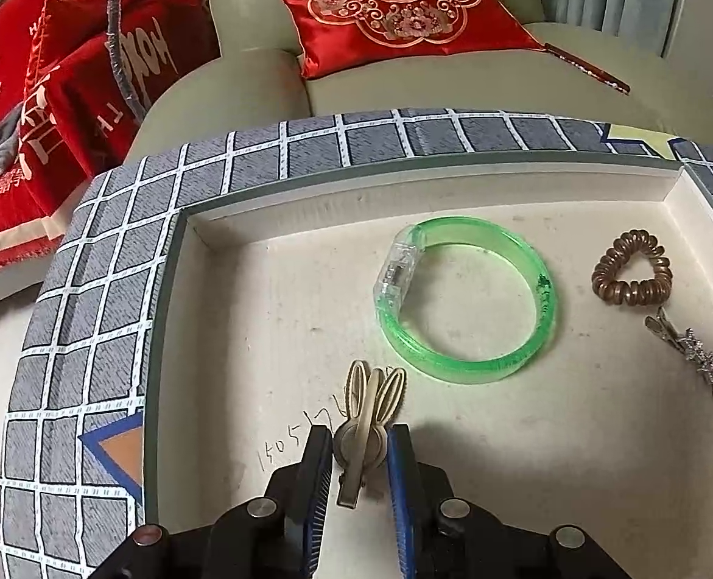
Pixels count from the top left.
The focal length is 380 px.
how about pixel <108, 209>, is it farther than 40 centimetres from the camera no
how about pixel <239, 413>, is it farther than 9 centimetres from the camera yes
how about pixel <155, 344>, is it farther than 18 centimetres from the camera no
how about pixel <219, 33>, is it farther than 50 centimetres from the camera yes
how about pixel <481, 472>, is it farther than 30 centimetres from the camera no
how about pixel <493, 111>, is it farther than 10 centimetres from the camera yes
